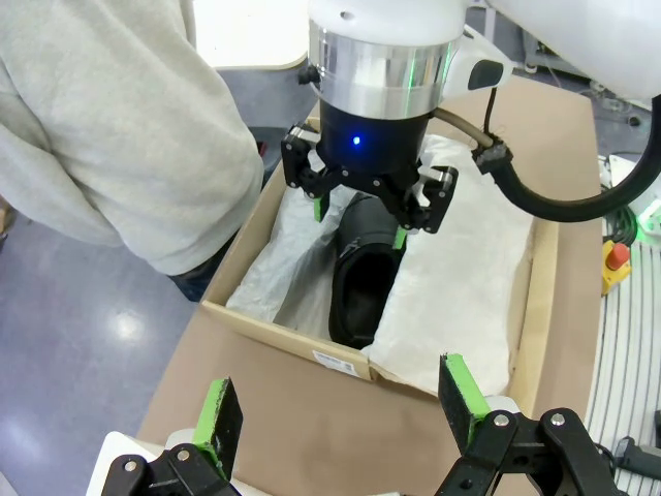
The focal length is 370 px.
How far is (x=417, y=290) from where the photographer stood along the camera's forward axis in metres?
0.413

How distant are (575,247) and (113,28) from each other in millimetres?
727

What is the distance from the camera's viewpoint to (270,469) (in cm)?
43.5

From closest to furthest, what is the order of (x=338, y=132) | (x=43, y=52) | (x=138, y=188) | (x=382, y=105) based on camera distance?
(x=382, y=105)
(x=338, y=132)
(x=43, y=52)
(x=138, y=188)

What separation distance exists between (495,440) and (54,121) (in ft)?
1.601

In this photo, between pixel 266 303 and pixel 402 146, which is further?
pixel 266 303

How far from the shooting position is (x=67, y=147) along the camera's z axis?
0.376 metres

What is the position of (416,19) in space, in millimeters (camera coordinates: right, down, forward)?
(40, -111, 150)

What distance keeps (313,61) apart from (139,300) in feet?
6.073

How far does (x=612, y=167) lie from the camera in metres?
0.693

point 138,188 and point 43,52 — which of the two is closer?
point 43,52

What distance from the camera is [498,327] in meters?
0.452

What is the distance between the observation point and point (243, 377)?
50.3cm

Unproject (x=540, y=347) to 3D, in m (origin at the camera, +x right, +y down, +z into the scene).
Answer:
(0.270, 0.121, 0.421)

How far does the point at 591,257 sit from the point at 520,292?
0.153 meters

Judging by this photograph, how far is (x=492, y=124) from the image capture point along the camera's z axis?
26.11 inches

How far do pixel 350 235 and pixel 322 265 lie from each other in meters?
0.095

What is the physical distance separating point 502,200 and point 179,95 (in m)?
0.488

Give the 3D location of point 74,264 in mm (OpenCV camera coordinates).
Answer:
(-1576, 62, 1940)

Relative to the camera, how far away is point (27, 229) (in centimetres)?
221.1

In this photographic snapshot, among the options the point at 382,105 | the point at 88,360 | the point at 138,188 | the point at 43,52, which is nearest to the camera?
the point at 382,105

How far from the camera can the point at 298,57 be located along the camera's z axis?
843 millimetres
